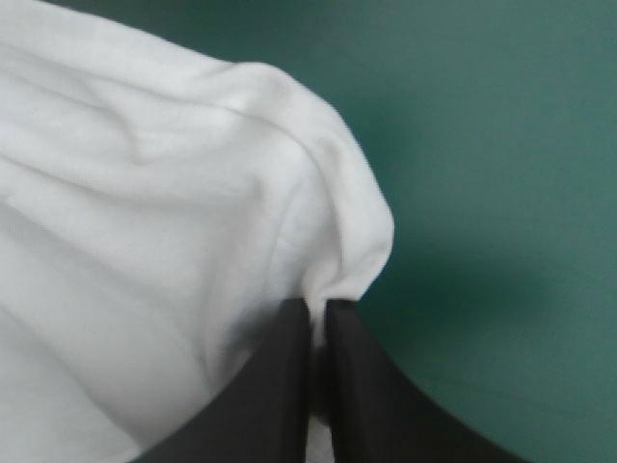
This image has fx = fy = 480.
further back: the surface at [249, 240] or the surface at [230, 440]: the surface at [249, 240]
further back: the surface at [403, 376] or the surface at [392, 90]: the surface at [392, 90]
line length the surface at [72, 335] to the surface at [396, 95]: 4.1 in
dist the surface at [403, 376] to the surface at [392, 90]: 2.5 in
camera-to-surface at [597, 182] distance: 4.5 in
